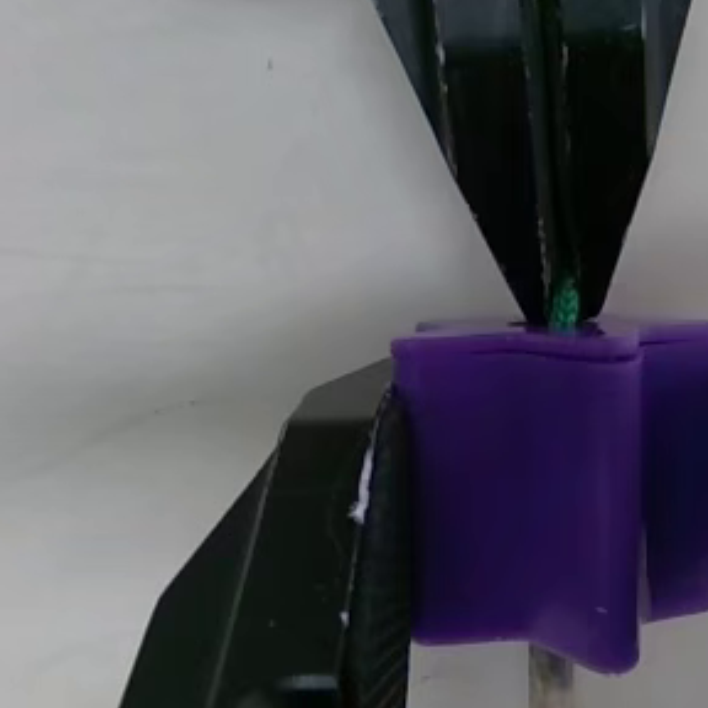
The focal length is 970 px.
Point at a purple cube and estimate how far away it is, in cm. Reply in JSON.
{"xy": [532, 483], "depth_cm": 8.5}
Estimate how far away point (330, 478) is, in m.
0.070
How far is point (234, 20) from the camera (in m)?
0.102
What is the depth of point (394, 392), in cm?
8.5
